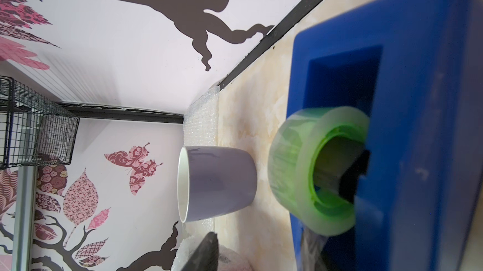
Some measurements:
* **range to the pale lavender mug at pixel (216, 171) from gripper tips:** 5.2 inches
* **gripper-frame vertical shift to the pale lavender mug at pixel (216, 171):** down: 1.7 inches
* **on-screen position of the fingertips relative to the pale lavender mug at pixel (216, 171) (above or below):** below
